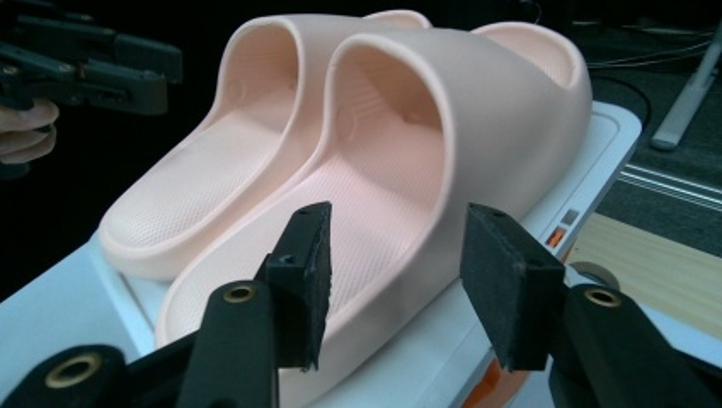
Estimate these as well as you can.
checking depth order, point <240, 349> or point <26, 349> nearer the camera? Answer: Point <240, 349>
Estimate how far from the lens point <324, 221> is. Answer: 9.3 centimeters
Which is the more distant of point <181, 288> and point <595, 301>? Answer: Point <181, 288>
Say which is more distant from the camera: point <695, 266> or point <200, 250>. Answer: Point <695, 266>
